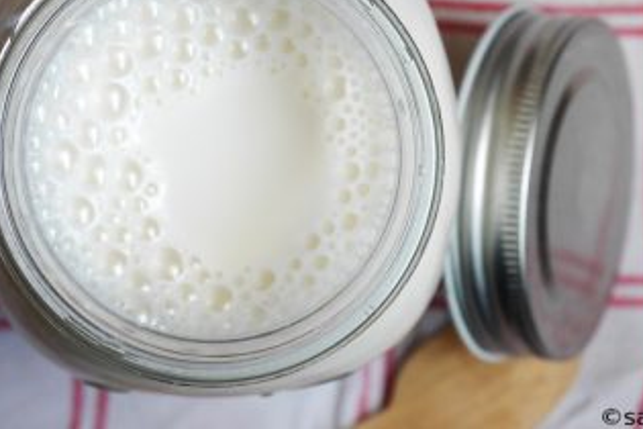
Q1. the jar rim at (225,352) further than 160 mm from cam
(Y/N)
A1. Y

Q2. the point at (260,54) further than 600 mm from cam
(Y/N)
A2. N

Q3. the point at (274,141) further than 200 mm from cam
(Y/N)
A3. Y

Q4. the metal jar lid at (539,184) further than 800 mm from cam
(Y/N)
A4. N

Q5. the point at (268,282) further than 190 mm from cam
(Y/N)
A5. Y

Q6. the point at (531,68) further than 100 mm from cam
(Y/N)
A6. Y

